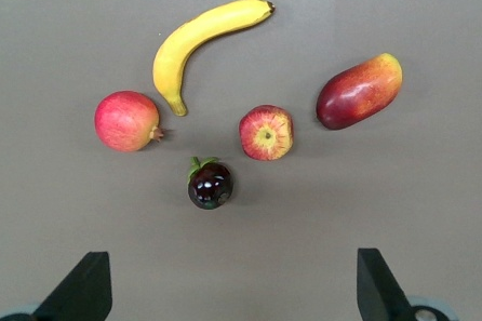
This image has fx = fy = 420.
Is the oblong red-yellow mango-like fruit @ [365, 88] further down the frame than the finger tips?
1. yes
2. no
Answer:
2
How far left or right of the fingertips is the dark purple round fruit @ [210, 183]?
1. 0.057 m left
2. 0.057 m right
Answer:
1
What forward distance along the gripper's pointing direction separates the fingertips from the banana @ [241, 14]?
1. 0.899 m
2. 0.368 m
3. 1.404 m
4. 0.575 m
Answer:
2
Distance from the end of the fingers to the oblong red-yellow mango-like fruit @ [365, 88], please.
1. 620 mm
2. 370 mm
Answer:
2
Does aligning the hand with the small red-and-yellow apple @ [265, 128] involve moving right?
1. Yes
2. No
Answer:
1
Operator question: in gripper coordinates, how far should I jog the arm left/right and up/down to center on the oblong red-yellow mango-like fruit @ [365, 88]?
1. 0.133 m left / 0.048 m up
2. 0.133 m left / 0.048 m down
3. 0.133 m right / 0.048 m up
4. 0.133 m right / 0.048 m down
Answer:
3
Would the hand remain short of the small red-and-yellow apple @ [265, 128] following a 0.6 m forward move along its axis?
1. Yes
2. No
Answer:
2
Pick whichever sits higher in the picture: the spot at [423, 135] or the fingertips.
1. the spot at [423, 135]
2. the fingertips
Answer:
1
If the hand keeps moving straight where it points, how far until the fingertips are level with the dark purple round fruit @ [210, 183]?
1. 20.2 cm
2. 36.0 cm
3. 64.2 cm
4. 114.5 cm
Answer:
2
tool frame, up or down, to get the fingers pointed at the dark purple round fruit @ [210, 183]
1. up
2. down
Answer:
2
